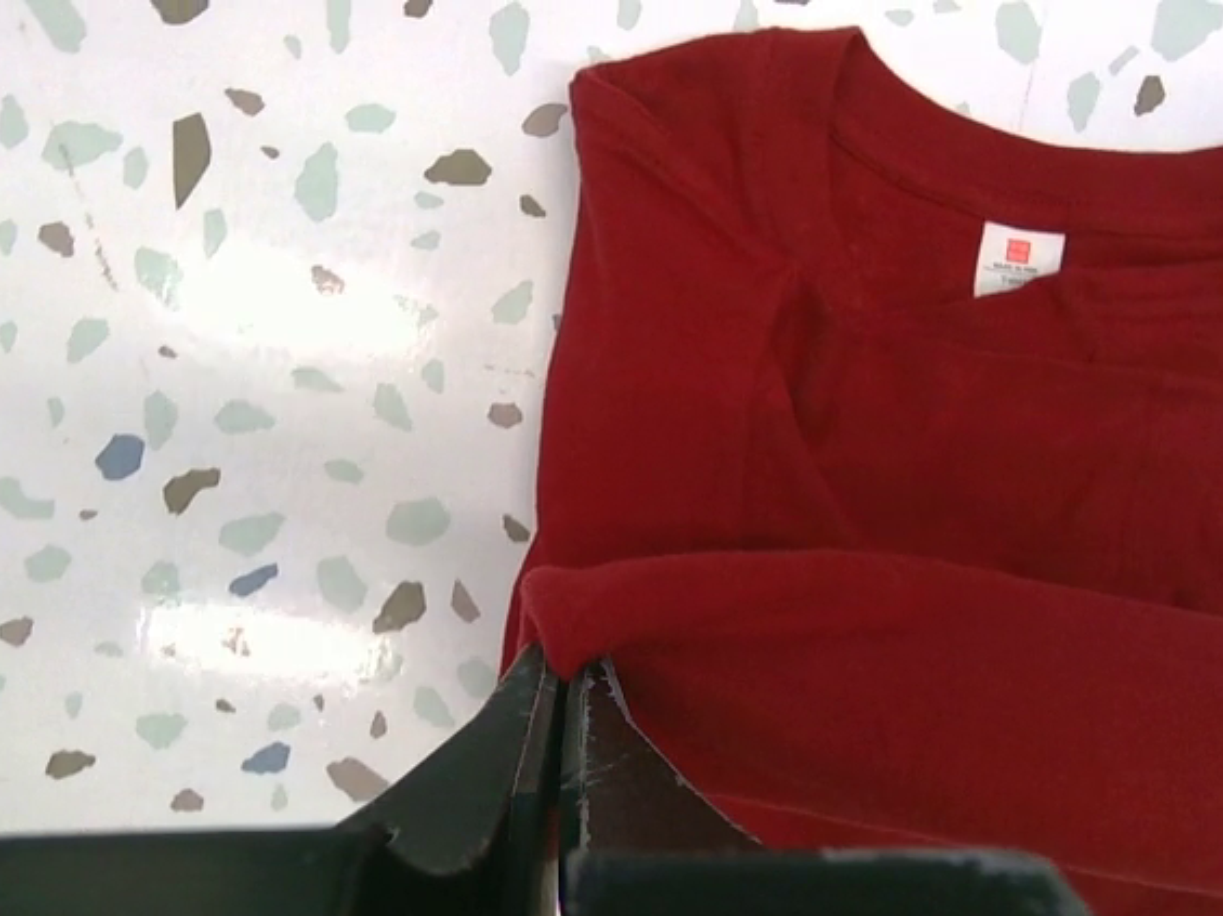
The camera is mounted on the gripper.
If the red cloth seen at x=1035, y=520 were nudged away from the picture's centre line, which way would it travel, left or right?
right
If someone looks at a mirrored copy of this photo, which side, right or left, should they search for the red cloth seen at x=1035, y=520?
left
